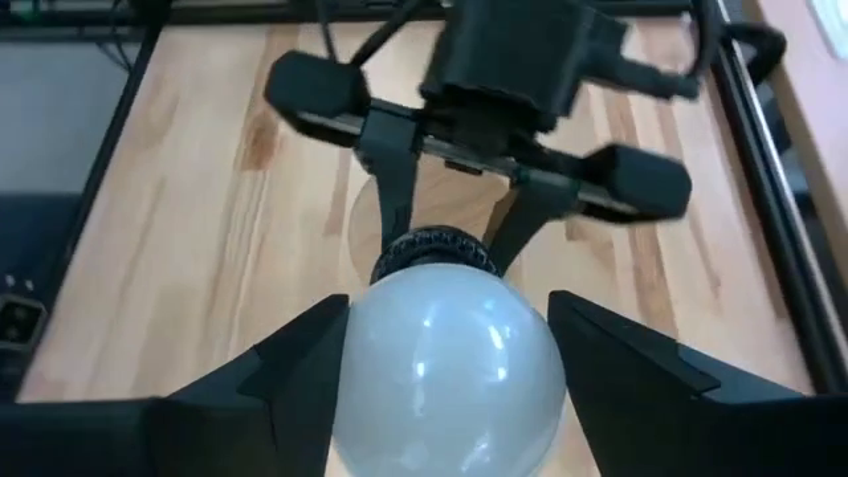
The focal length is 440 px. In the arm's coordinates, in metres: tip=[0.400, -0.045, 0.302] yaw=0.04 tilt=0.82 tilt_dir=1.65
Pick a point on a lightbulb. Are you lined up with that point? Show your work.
Lightbulb: at (444, 365)
Spot straight below the gripper: (463, 310)
Gap right in the image ≈ -0.006 m
Gap up in the image ≈ -0.016 m
Image right, in the arm's axes = (cos(yaw), sin(yaw)) = (cos(0.04), sin(0.04)) = (0.999, 0.040)
Image up, in the arm's axes = (-sin(yaw), cos(yaw)) = (-0.040, 0.999)
Move = gap right · image right + gap up · image up = -0.006 · (0.999, 0.040) + (-0.016) · (-0.040, 0.999) = (-0.005, -0.016) m
Target = tip + move = (0.400, -0.045) + (-0.005, -0.016) = (0.395, -0.061) m
Length of the move = √((-0.005)² + (-0.016)²) = 0.017 m
Lined up (within 0.02 m)? 0.017 < 0.02, so yes
